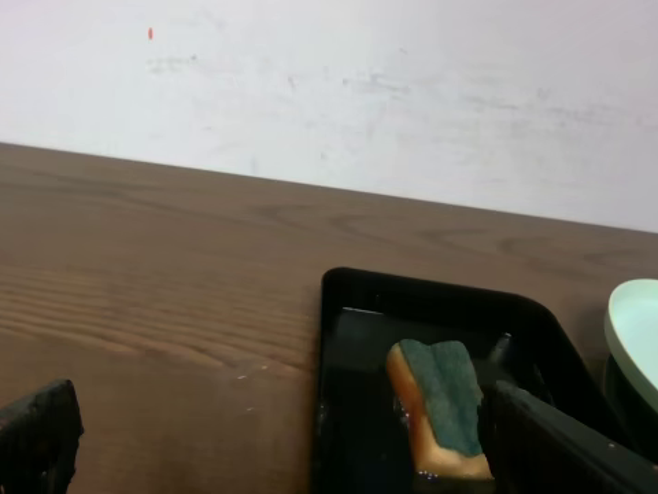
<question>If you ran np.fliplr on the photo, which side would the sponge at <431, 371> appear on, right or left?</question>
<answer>left</answer>
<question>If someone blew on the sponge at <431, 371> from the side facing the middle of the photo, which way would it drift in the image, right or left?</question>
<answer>right</answer>
